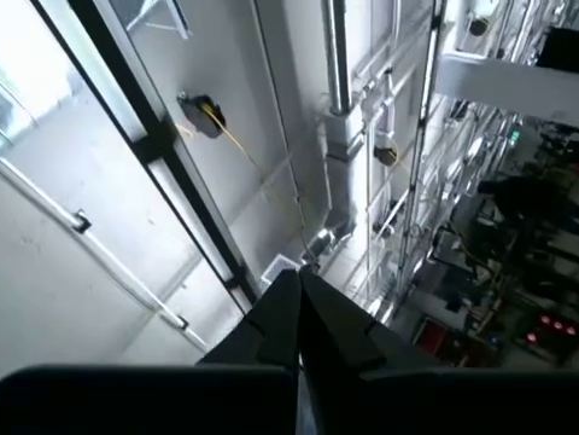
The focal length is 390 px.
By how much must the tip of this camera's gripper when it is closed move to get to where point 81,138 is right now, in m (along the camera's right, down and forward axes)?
(-0.608, -0.249, 0.982)

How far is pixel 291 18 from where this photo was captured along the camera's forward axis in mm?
1584

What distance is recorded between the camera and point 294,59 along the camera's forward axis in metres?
1.722

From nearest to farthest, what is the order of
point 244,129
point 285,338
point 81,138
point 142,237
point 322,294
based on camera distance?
point 285,338
point 322,294
point 81,138
point 142,237
point 244,129

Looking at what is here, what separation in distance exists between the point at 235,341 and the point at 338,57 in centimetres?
186.2

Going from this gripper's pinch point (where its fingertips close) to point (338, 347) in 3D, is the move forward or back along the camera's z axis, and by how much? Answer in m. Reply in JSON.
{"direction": "back", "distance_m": 0.042}

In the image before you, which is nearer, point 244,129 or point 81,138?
point 81,138

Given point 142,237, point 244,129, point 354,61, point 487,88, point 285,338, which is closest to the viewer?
point 285,338

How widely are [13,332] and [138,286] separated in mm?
439

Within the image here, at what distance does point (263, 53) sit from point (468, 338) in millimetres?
3846

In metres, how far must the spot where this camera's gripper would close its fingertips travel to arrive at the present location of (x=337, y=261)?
3.010

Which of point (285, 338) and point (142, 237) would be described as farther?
point (142, 237)

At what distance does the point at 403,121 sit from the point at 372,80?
578 millimetres

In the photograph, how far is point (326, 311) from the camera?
0.262 feet

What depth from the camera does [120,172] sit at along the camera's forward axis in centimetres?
123.6

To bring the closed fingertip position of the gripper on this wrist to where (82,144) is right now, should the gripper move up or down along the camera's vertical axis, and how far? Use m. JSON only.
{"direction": "up", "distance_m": 0.233}

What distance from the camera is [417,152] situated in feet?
9.700

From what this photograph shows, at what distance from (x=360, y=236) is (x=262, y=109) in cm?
168.0

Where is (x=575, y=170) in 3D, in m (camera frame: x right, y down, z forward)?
(2.688, -0.437, 3.858)

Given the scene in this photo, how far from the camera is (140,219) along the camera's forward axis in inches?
54.20

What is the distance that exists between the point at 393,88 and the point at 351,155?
472 millimetres

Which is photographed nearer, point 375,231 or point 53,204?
point 53,204

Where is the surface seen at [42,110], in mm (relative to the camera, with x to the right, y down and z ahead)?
(-647, -280, 976)

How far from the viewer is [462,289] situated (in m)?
4.203

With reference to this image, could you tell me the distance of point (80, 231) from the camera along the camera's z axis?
3.951 ft

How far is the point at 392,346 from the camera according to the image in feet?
0.216

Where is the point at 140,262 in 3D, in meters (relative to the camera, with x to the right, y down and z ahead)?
(-0.573, 0.173, 1.460)
